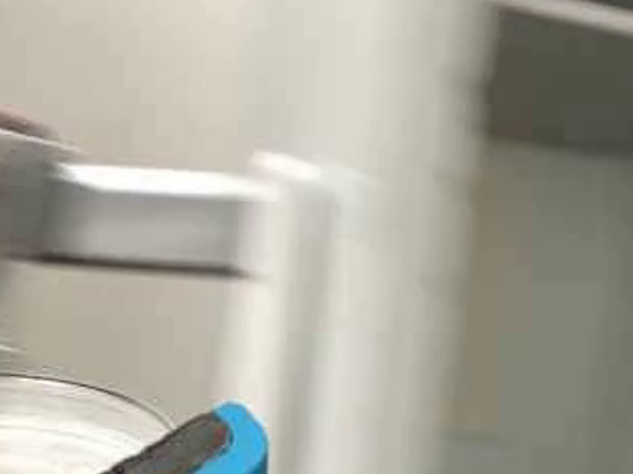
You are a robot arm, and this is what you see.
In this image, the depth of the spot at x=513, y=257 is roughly 67.5 cm.
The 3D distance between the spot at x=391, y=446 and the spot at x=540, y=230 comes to 37.4 cm.
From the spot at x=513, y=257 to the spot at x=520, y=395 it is 10.3 cm.
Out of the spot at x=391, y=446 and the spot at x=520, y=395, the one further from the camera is the spot at x=520, y=395.
